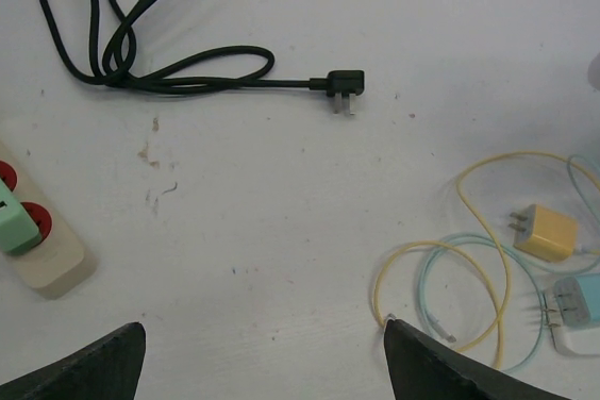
After releasing the power strip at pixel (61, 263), which way in the camera image should the wrist move to get to the teal charger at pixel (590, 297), left or right?
Options: right | left
=> right
Taking max over x of the image's centre point and the teal charger, which would be picked, the object or the centre?
Options: the object | the centre
=> the object
To bring the power strip and the gripper together by moving only the gripper, which way should it go in the camera view: left or right?
Options: left | right
=> left
